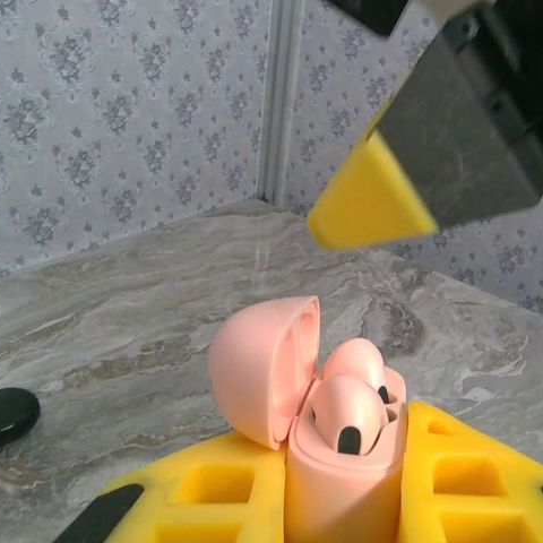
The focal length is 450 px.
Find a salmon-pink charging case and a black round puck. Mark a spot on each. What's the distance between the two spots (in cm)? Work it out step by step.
Salmon-pink charging case: pixel (242, 368), depth ≈ 6.5 cm
Black round puck: pixel (1, 415), depth ≈ 32.9 cm
Difference across the image ≈ 24.8 cm
Depth difference = 32.9 - 6.5 = 26.4 cm
Total distance = sqrt(difference across the image^2 + depth difference^2) = sqrt(24.8^2 + 26.4^2) = 36.2 cm
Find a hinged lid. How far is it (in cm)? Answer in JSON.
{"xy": [263, 351], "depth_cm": 6.5}
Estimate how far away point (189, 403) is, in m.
0.392
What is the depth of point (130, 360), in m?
0.426
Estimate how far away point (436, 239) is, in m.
0.774
